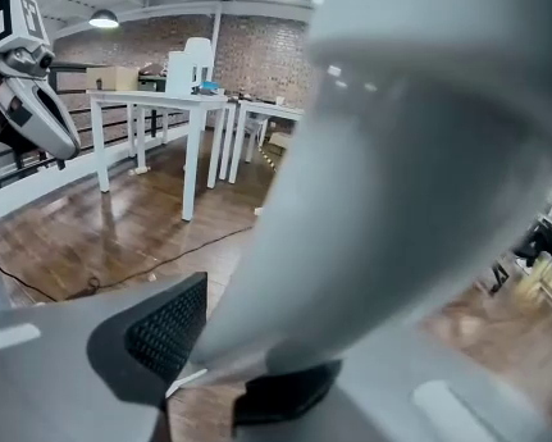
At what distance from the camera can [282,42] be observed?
263.0 centimetres

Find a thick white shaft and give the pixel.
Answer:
(395, 112)

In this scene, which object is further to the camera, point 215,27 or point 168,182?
point 215,27

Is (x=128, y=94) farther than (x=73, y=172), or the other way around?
(x=73, y=172)

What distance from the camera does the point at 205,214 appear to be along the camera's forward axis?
1279mm

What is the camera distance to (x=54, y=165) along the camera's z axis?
0.947 m

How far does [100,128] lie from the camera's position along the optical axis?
0.823m

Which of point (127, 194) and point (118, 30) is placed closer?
point (127, 194)

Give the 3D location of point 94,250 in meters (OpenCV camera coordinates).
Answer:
(-0.905, 0.204, 0.728)

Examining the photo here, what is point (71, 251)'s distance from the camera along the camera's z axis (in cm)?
65.2

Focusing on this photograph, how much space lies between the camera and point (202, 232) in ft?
3.705

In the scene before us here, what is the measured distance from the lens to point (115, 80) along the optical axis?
623 mm

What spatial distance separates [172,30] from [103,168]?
3.689 meters

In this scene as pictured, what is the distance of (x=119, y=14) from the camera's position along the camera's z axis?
69.75 inches

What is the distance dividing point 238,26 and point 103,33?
3.459 meters

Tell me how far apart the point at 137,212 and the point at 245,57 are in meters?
3.428

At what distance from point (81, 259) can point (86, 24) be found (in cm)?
583.6

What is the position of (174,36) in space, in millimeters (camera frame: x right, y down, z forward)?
(-1784, -3605, 2351)
